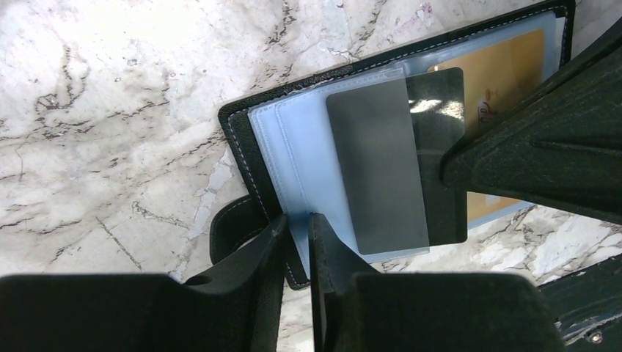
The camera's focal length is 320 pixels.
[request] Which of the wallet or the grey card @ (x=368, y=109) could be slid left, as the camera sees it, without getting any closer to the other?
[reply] The wallet
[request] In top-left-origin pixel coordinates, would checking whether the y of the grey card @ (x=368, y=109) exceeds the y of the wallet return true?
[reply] No
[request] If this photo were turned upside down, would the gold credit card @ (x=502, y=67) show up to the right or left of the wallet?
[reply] Left
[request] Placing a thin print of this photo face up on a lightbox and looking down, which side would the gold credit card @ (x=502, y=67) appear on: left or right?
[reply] Right
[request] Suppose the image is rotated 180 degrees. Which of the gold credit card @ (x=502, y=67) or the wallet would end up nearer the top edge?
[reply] The wallet
